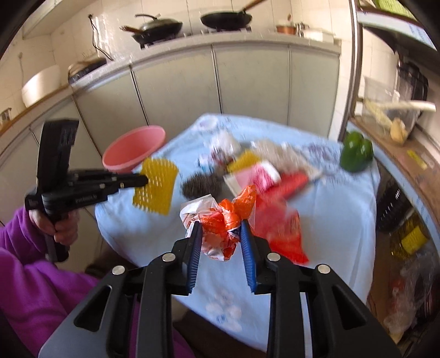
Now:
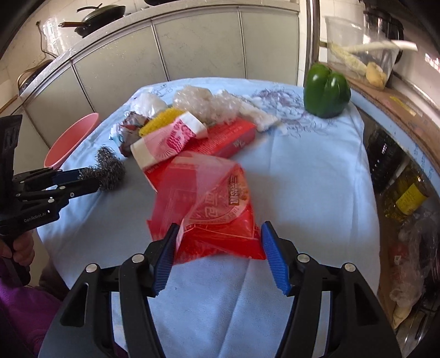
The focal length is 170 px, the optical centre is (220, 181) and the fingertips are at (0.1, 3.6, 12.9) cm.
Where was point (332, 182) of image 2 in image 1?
[350, 223]
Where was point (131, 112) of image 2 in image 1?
[218, 148]
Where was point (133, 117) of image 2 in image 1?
[222, 154]
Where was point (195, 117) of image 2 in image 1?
[274, 168]
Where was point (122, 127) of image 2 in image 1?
[213, 161]
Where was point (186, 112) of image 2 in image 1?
[266, 161]
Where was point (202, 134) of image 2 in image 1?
[278, 183]
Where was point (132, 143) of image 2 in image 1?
[222, 176]
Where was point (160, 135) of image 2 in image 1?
[247, 175]
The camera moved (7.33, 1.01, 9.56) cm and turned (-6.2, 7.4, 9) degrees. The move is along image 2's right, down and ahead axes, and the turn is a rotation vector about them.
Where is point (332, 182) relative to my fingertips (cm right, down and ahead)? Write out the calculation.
Match in image 1: (350, 223)
Lens distortion: too large to triangulate
Depth by eye ~ 15.4 cm
Right of the camera ~ 12.0 cm
Down from the camera ~ 0.1 cm
Offset = (right, down, depth) - fingertips = (12.0, 0.1, 15.4) - (0.1, 3.6, 12.9) = (11.9, -3.5, 2.5) cm
Between the fingers? no
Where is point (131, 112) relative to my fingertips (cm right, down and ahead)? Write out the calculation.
Match in image 1: (218, 148)
Lens distortion: too large to triangulate
Depth by eye ~ 20.4 cm
Right of the camera ~ -12.8 cm
Down from the camera ~ -9.9 cm
Offset = (right, down, depth) - fingertips = (-12.8, -9.9, 20.4) - (0.1, 3.6, 12.9) = (-12.9, -13.5, 7.5) cm
Between the fingers? no
